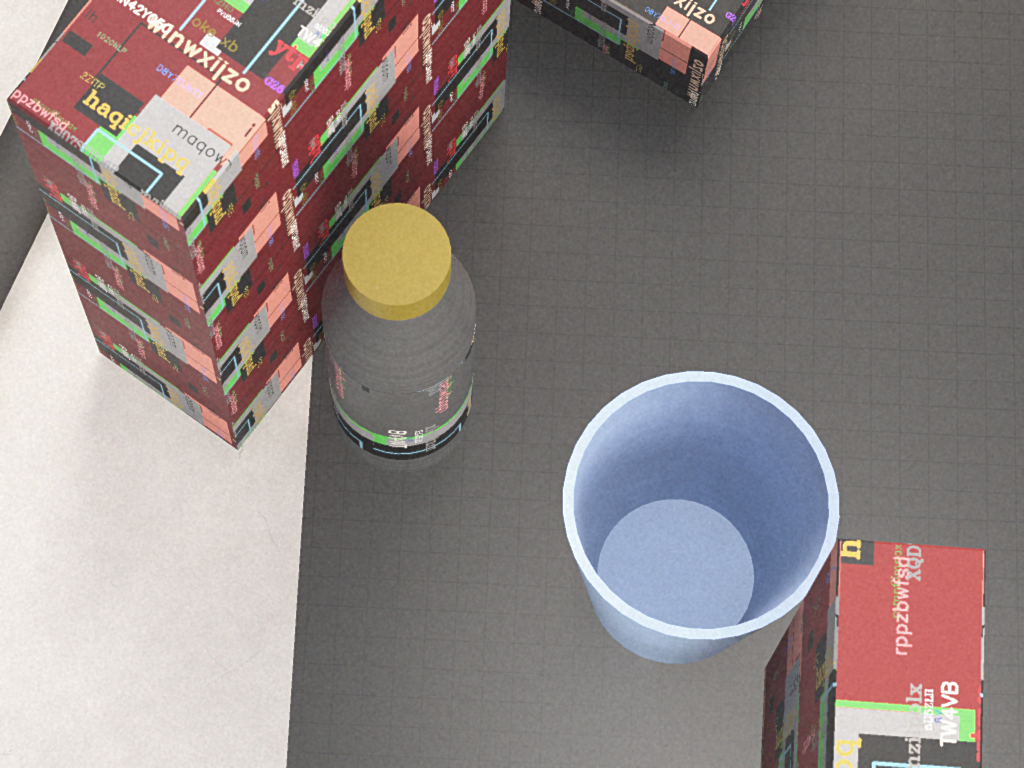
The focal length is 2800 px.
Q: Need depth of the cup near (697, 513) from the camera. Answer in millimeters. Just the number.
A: 897
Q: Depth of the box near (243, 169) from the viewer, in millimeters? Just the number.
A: 722
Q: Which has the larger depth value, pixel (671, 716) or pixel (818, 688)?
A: pixel (671, 716)
